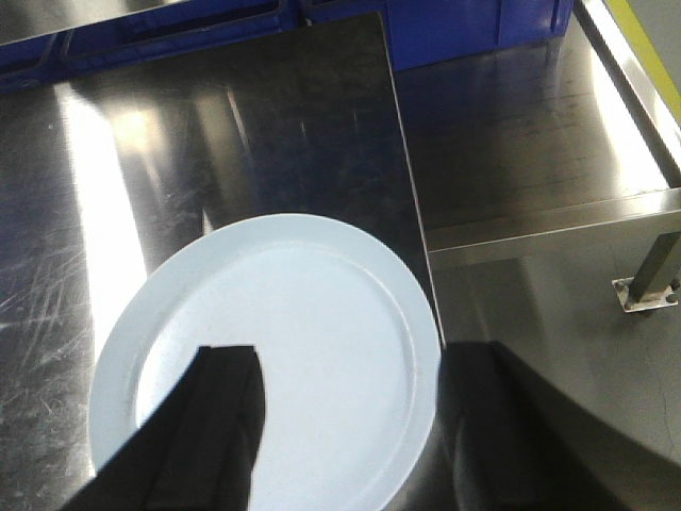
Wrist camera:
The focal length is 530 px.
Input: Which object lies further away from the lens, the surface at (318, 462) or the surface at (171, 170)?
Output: the surface at (171, 170)
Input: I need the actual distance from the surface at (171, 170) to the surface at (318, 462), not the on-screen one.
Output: around 24 centimetres
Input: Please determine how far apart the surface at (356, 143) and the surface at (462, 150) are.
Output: around 60 centimetres
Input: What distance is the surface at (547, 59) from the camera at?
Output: around 102 centimetres
